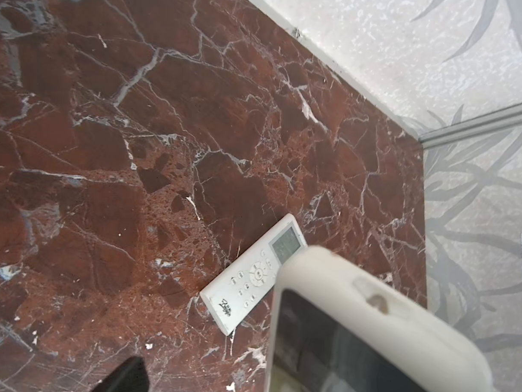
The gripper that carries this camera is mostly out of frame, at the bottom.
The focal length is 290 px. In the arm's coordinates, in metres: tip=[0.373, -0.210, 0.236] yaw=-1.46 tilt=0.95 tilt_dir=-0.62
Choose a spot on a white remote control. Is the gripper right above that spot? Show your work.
White remote control: pixel (233, 293)
Spot straight below the gripper: (275, 374)
Offset right in the image ≈ 0.119 m (measured in the arm's xy plane; from this camera angle, the point appears left of the landing spot)
Offset up in the image ≈ 0.007 m
Image right, in the arm's axes = (cos(yaw), sin(yaw)) = (cos(-1.46), sin(-1.46)) = (0.111, -0.994)
Image up, in the arm's axes = (-sin(yaw), cos(yaw)) = (0.994, 0.111)
Move = offset right × image right + offset up × image up = 0.119 × (0.111, -0.994) + 0.007 × (0.994, 0.111) = (0.020, -0.118) m
Goal = tip + move = (0.373, -0.210) + (0.020, -0.118) = (0.393, -0.328) m
Distance to move = √(0.020² + (-0.118)²) = 0.120 m
Lined up (within 0.02 m)? 0.120 ≥ 0.02, so no
